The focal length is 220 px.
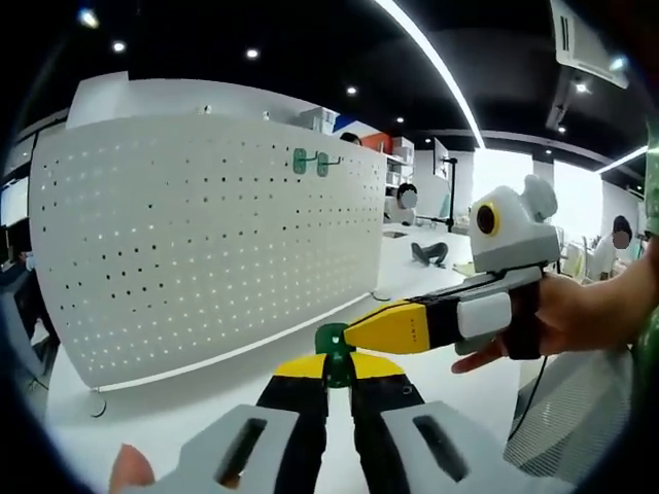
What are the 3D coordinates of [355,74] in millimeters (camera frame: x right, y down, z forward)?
(310, -2645, 2438)

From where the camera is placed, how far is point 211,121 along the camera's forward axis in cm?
21.5

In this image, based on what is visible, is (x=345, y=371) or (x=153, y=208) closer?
(x=345, y=371)

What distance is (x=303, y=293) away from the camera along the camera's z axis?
1.338 ft

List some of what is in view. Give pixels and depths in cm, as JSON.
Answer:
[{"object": "white table", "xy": [205, 407], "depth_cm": 19.9}, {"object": "small green hook", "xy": [332, 341], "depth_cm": 12.2}, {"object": "white perforated mounting plate", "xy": [186, 247], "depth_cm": 23.7}]

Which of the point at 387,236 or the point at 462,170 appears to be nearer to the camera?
the point at 387,236

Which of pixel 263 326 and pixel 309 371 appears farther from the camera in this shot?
pixel 263 326

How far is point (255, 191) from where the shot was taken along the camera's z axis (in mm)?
294

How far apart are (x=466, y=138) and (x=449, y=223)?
384.8 cm

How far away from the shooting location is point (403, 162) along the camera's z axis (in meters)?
4.158

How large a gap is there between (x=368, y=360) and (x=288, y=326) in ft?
1.109

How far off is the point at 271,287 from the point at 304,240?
101mm

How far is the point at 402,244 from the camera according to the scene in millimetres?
1209

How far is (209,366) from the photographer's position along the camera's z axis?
276 millimetres

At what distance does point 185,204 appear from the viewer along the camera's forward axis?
0.224 metres

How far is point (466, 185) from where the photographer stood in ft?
14.295

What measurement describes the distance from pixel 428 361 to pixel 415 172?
5345 millimetres

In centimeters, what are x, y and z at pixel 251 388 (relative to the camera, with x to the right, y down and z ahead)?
(-12.0, 19.8, 25.4)
